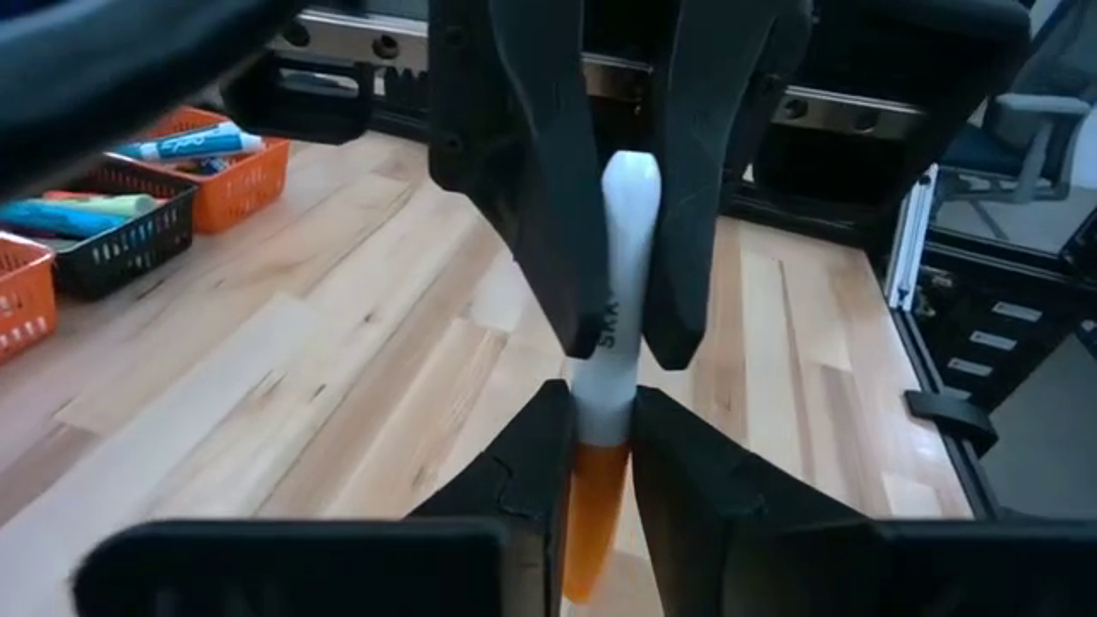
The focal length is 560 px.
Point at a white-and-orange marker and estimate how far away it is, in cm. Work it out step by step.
Position in the image: (604, 376)
Edge pixels: (573, 373), (636, 380)
Size in pixels = sqrt((636 - 573)^2 + (380 - 373)^2) = 63 px
Actual size ≈ 1.1 cm
Distance = focal length * actual size / size in pixels = 560 * 1.1 / 63 = 9.8 cm
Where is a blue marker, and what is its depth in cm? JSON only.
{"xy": [36, 215], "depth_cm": 37.8}
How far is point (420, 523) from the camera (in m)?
0.036
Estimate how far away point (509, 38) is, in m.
0.098
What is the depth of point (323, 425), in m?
0.327
